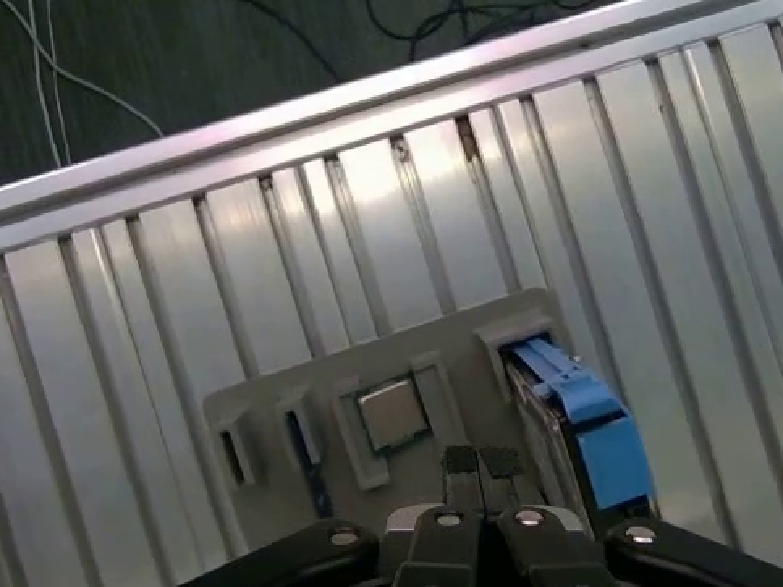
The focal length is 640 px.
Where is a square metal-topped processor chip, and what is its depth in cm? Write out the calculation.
Position in the image: (393, 413)
Edges: (383, 387), (403, 443)
Size in pixels = √((403 − 383)² + (443 − 387)²) = 59 px
Physical size ≈ 3.3 cm
Distance = focal length × physical size / size in pixels = 640 × 3.3 / 59 = 35.8 cm
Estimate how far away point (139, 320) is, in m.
0.369
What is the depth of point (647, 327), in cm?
37.9
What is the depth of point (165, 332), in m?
0.372
